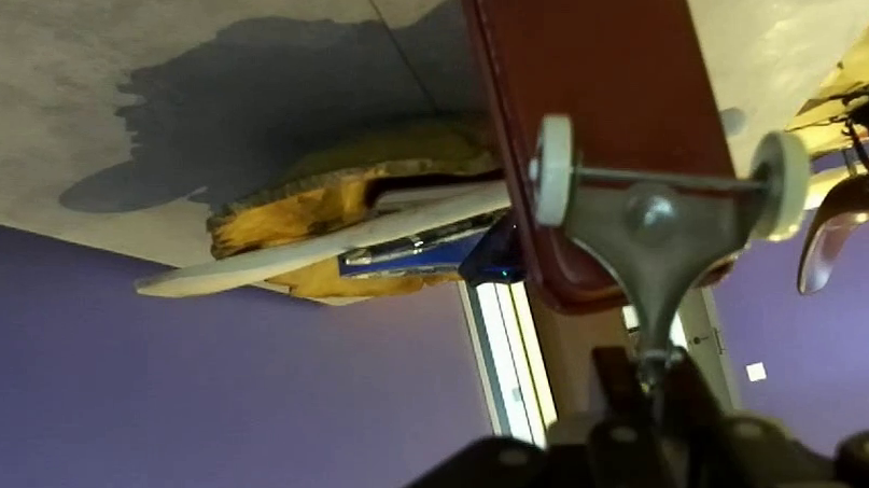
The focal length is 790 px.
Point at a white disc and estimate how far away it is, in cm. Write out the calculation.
Location: (776, 225)
Opposite edges: (781, 131), (781, 240)
Size in the image = 240 - 131 = 109 px
Actual size ≈ 2.0 cm
Depth = focal length * actual size / size in the image = 790 * 2.0 / 109 = 14.5 cm
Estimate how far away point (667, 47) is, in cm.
16.6
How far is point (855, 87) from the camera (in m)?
2.93
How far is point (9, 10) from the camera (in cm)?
22.2
